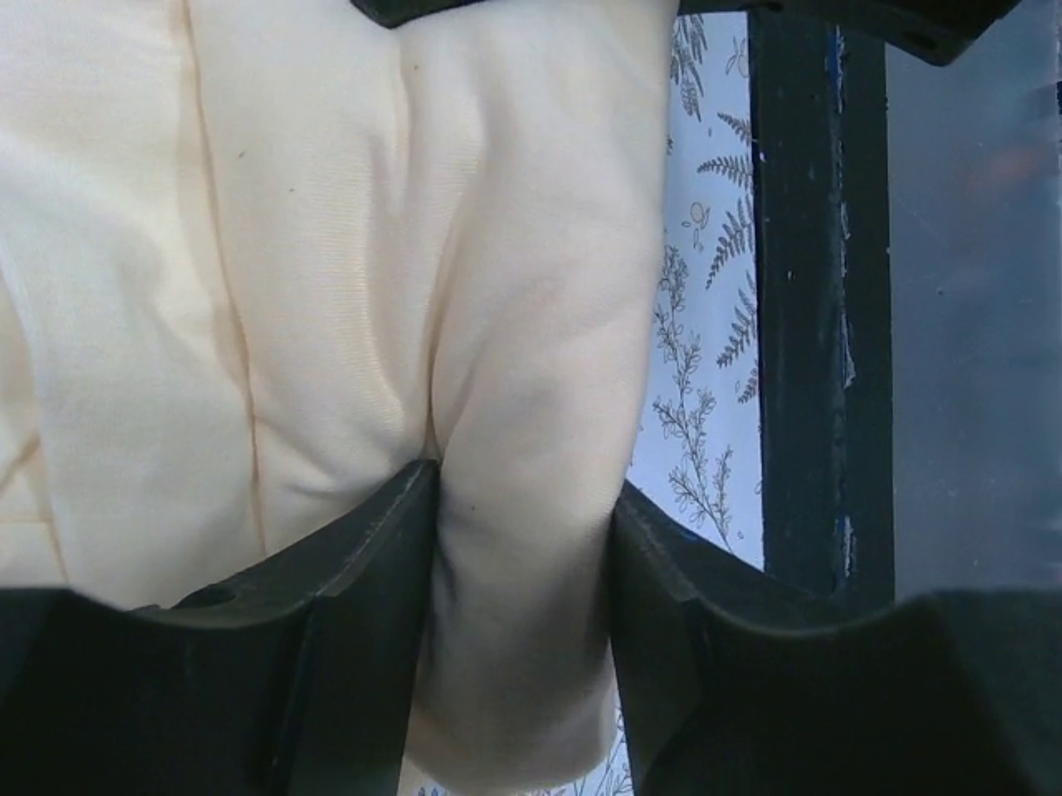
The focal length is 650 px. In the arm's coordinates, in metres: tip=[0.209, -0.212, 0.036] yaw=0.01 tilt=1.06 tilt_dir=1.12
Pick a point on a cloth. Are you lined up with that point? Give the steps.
Cloth: at (319, 247)
Where the gripper would land if lowered vertically: (450, 474)
Gap right in the image ~ -0.046 m
Gap up in the image ~ 0.046 m
Image right, in the arm's axes = (cos(yaw), sin(yaw)) = (cos(0.01), sin(0.01)) = (1.000, 0.010)
Image up, in the arm's axes = (-sin(yaw), cos(yaw)) = (-0.010, 1.000)
Move = gap right * image right + gap up * image up = -0.046 * (1.000, 0.010) + 0.046 * (-0.010, 1.000) = (-0.046, 0.046) m
New position = tip + move = (0.209, -0.212) + (-0.046, 0.046) = (0.163, -0.166) m
Length of the move = sqrt((-0.046)**2 + 0.046**2) = 0.065 m
Lined up (within 0.02 m)? 0.065 >= 0.02, so no
